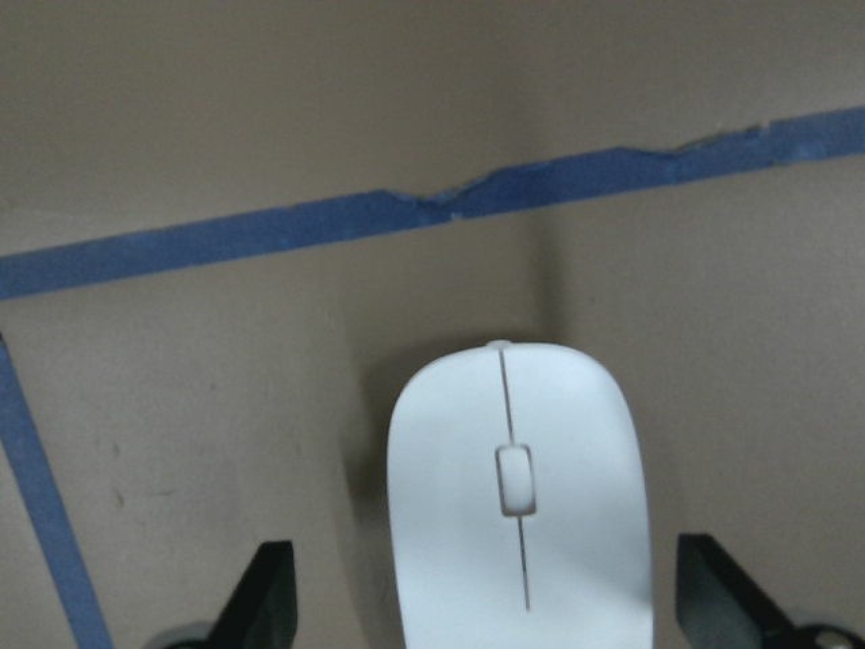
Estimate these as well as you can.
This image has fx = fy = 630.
Using the gripper's own axes, the move from the fingertips to the white mouse near column 518, row 487 is 0.6 cm to the right, 2.5 cm up and 2.1 cm back.
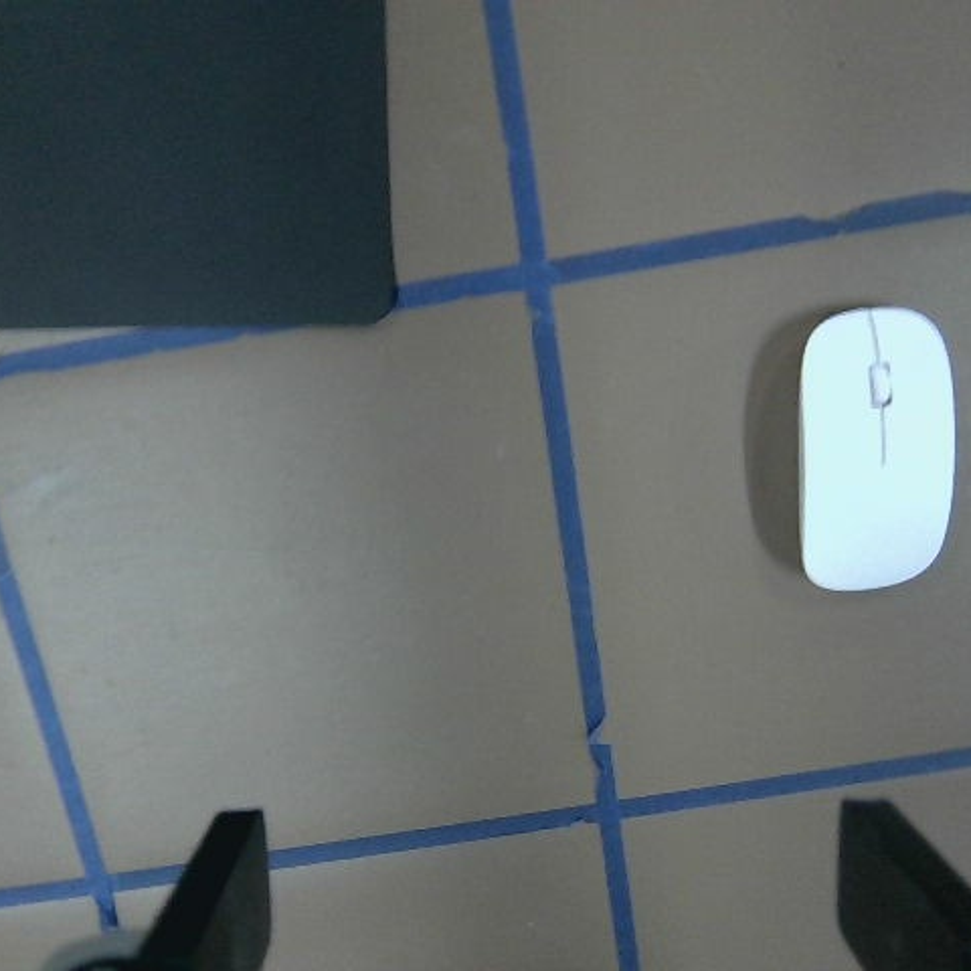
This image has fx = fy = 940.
Using the gripper's own axes, the move from the fingertips to the mouse near column 874, row 454 is 13.8 cm to the right, 4.7 cm up and 20.3 cm forward.
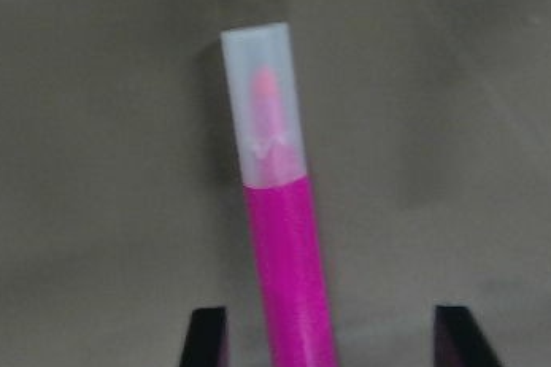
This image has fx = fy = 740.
Using the gripper's own axes, the move from the fingertips to the magenta pen near column 259, row 61 is 1.5 cm to the left, 6.2 cm up and 1.3 cm forward.
